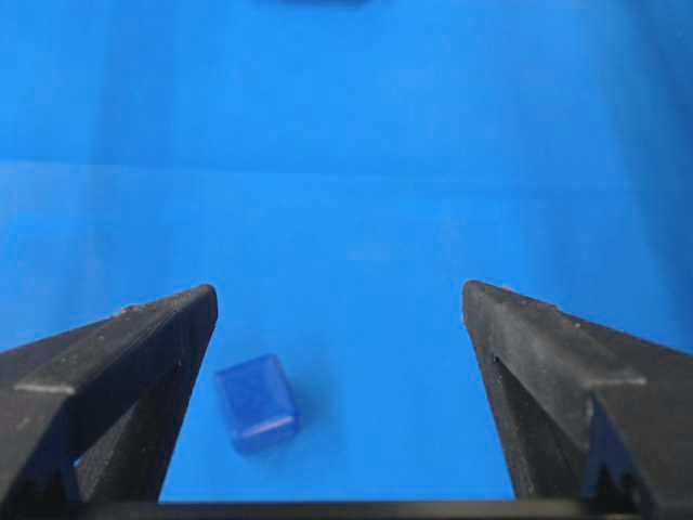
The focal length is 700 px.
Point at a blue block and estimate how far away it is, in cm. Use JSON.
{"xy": [261, 411], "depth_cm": 37.4}
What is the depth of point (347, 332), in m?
0.459
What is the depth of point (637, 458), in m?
0.084
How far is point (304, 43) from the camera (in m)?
0.577
